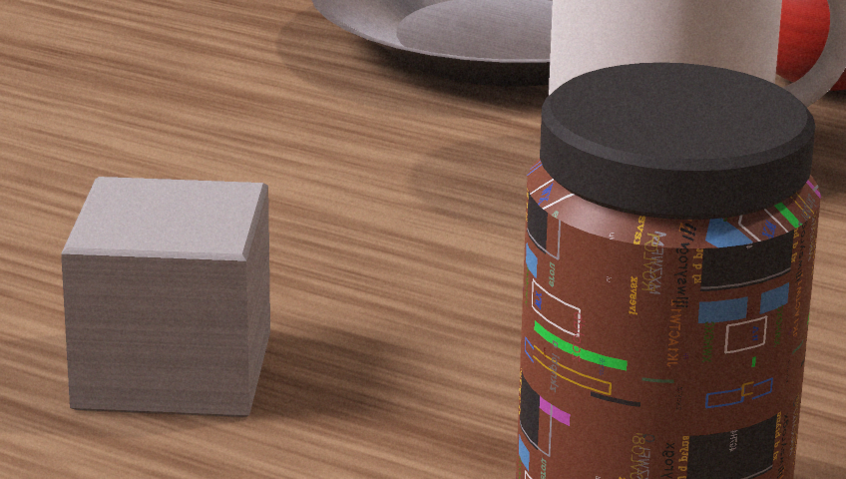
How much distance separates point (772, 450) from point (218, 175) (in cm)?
29.5

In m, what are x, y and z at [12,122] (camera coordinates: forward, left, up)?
(0.842, 0.149, 0.042)

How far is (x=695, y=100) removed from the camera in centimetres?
55.5

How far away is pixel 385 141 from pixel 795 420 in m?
0.292

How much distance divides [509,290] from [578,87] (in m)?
0.172

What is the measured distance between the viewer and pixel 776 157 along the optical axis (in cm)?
52.9

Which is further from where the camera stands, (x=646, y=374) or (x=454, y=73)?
(x=454, y=73)

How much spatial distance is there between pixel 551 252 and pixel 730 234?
4.3 centimetres

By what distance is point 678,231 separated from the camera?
529 millimetres

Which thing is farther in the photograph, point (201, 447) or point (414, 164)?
point (414, 164)

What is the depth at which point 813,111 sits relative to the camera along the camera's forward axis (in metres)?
0.864

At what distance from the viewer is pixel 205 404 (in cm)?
64.8

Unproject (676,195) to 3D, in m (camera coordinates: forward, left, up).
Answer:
(0.525, -0.057, 0.010)

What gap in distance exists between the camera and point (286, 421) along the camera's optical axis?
0.649m

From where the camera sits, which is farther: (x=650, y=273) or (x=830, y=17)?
(x=830, y=17)

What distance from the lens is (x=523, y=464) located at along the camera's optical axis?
22.89 inches

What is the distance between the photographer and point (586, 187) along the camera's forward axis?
53.4 cm
